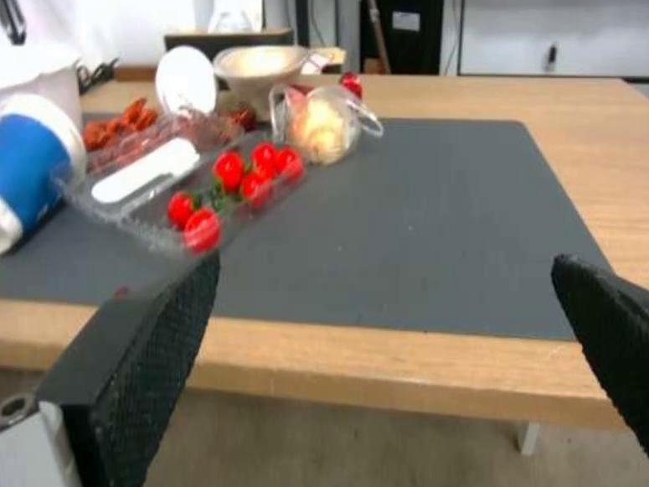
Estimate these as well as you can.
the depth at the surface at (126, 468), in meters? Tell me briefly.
Relative to the camera, the surface at (126, 468) sits at a depth of 0.074 meters.

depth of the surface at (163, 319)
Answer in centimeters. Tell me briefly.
Looking through the camera, the surface at (163, 319) is about 8.6 centimeters away.

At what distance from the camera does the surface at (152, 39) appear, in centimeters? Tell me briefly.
The range from the camera to the surface at (152, 39) is 82.9 centimeters.

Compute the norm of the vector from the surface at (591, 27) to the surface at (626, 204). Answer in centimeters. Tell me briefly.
Taking depth into account, the surface at (591, 27) and the surface at (626, 204) are 272.1 centimeters apart.

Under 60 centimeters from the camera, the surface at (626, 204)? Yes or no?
yes

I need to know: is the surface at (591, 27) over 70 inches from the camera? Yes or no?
yes

